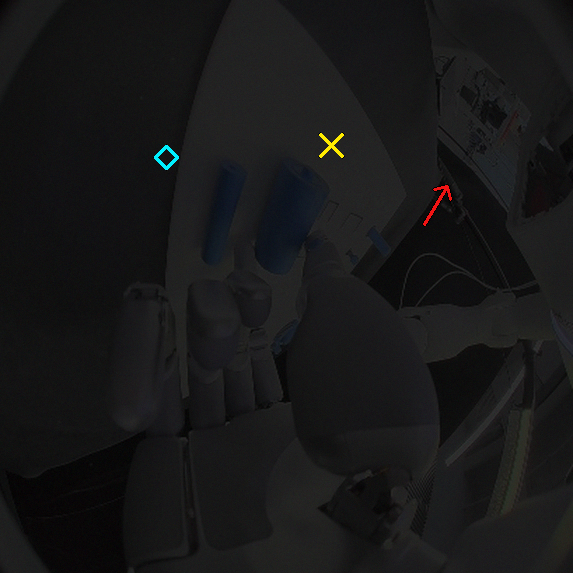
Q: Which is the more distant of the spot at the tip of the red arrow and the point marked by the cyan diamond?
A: spot at the tip of the red arrow
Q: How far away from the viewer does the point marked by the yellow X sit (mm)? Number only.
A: 127
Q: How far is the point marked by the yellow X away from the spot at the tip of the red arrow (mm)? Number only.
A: 773
